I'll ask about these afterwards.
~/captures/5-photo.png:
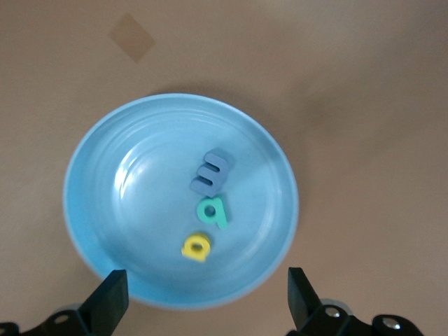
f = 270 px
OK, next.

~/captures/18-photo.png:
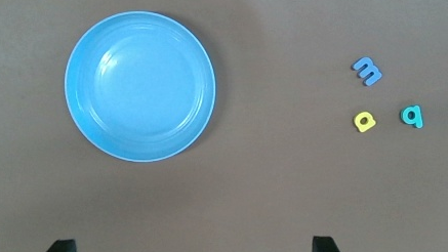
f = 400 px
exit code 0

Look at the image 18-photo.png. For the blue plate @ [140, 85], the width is 19.7 centimetres.
